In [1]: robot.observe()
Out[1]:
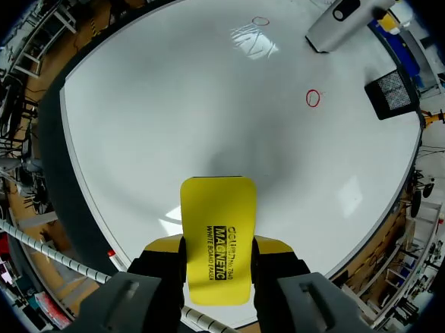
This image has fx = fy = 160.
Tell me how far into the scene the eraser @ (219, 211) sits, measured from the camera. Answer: It's about 9.3 cm away.
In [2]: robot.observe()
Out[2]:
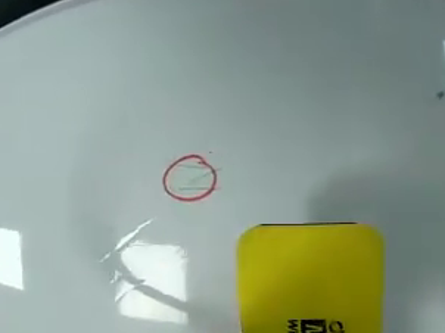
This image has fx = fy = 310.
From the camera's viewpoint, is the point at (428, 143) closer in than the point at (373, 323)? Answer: No.
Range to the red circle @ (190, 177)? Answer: Maybe 18.0 cm.
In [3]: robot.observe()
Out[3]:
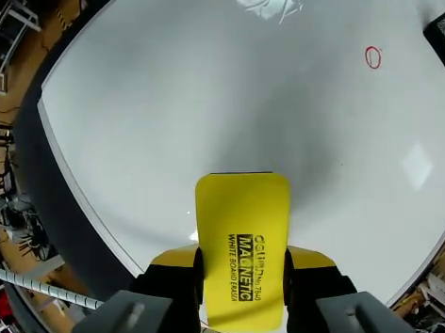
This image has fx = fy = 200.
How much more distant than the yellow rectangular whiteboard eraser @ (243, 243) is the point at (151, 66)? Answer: Looks like 8.1 cm.
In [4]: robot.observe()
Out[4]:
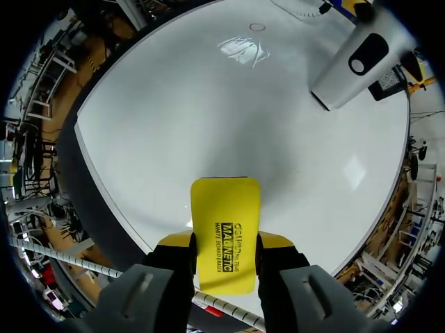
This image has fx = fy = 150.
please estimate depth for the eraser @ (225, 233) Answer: About 9.2 cm.
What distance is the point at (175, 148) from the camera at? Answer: That's 16.5 cm.
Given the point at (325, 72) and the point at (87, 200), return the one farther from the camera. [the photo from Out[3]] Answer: The point at (87, 200) lies farther out.
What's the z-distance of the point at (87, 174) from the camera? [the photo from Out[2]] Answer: 19.9 cm, roughly.
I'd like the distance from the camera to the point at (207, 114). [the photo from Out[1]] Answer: Roughly 17.5 cm from the viewpoint.
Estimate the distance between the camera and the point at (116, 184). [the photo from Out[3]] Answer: Its depth is about 18.0 cm.
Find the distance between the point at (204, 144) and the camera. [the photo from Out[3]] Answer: Maybe 16.6 cm.
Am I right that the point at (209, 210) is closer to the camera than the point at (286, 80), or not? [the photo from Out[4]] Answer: Yes.
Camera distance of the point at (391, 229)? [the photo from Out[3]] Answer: 14.4 cm.
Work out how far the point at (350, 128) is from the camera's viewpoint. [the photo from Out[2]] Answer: 16.1 cm or so.
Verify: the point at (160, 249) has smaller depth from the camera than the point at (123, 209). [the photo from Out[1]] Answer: Yes.
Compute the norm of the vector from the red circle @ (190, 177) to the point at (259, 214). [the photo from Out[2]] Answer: I get 4.5 cm.
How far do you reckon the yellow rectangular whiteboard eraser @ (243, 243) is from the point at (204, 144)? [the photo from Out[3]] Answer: approx 9.7 cm
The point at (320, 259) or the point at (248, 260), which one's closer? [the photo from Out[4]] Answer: The point at (248, 260), by the look of it.
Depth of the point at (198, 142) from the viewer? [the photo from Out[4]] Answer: 16.4 cm, roughly.
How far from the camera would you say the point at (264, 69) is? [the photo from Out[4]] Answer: About 16.0 cm.
